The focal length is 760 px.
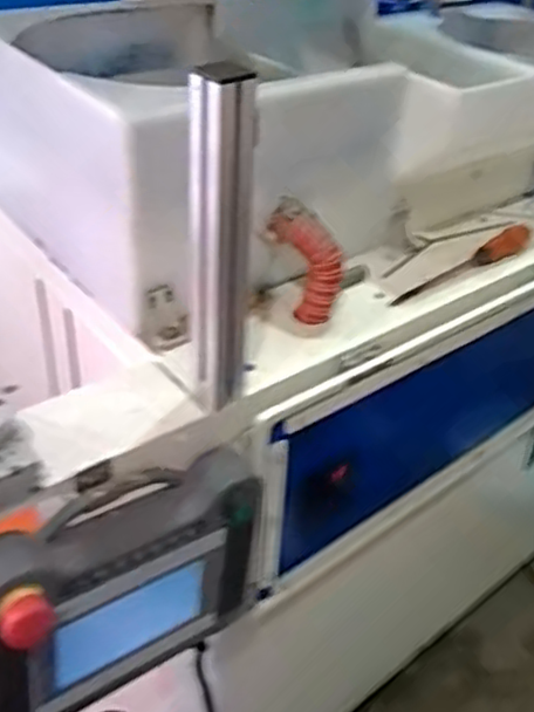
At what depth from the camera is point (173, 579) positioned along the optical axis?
2.590ft

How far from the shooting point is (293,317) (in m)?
0.949

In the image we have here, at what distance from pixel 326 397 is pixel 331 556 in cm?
30.0

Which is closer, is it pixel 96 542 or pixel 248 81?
pixel 248 81

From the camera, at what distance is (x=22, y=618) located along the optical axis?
0.652 m

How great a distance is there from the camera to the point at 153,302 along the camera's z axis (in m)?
0.862

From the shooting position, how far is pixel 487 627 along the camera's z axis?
5.514 ft

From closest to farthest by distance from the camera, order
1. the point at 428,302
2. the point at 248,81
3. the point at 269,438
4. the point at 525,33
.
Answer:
the point at 248,81 < the point at 269,438 < the point at 428,302 < the point at 525,33

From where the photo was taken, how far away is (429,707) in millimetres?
1512

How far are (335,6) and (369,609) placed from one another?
45.71 inches

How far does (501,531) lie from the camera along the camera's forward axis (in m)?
1.582

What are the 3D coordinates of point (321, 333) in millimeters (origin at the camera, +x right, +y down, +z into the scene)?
(66, -29, 914)

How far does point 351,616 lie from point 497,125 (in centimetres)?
94.9

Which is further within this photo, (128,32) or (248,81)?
(128,32)

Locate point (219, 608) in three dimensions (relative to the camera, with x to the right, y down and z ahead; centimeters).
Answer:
(-4.9, 26.3, 84.9)

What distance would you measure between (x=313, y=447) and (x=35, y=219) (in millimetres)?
596

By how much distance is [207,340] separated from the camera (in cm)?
75.1

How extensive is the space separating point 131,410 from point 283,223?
0.922 feet

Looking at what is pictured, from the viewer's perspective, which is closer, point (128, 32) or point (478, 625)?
point (128, 32)

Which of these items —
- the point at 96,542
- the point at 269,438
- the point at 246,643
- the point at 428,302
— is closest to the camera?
the point at 96,542

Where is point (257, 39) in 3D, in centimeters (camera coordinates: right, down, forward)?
(-2.0, -59.6, 138.4)

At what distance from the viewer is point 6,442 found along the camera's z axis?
68.8 centimetres

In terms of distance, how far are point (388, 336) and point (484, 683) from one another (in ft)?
3.203
